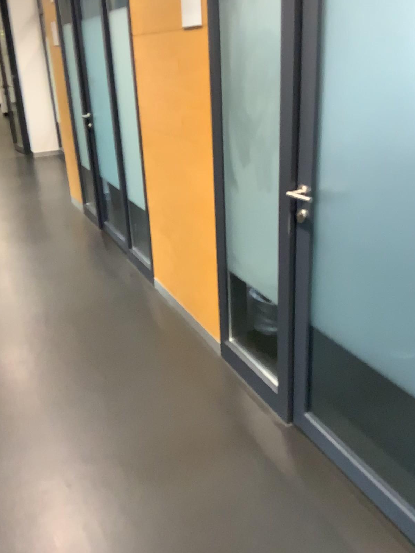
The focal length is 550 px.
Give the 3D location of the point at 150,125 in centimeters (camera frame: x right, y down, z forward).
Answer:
(-32, -86, 314)

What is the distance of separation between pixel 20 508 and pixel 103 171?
130 inches

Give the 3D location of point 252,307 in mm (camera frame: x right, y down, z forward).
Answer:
(221, 153, 2707)

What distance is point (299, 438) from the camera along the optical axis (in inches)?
89.1

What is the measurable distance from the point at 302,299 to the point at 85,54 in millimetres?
3420

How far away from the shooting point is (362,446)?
7.08 ft

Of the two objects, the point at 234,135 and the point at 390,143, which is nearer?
the point at 390,143

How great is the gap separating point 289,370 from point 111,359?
1.06 meters

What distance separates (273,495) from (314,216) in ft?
3.30

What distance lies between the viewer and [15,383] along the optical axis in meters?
2.72

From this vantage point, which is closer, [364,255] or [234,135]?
[364,255]

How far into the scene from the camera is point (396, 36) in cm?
143

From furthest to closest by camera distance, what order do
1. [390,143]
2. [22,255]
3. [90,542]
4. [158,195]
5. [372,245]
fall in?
[22,255]
[158,195]
[90,542]
[372,245]
[390,143]

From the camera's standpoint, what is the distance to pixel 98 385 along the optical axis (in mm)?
2668

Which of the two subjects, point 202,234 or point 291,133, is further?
point 202,234

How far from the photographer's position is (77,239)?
4.78m

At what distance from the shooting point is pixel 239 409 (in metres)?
2.45

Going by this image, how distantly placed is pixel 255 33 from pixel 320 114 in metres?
0.45

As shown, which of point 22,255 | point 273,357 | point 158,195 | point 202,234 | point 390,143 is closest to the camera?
point 390,143

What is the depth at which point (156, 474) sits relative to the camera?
6.84 ft

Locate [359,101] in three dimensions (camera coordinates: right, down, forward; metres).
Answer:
(0.44, -0.51, 1.61)

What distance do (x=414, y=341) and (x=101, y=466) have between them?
1276mm

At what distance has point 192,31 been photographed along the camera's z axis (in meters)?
2.49
